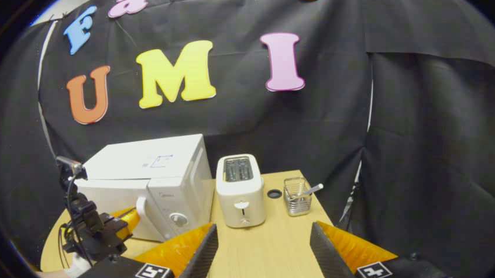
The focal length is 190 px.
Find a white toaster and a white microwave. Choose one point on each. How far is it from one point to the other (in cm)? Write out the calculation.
White toaster: at (240, 182), depth ≈ 51.4 cm
White microwave: at (149, 174), depth ≈ 39.0 cm
Offset in the image plane ≈ 21.1 cm
Depth offset = 51.4 − 39.0 = 12.4 cm
Straight-line distance = √(offset in the image plane² + depth offset²) = √(21.1² + 12.4²) = 24.5 cm
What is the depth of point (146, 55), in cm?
61.9
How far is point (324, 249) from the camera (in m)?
0.102
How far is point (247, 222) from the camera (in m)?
0.514
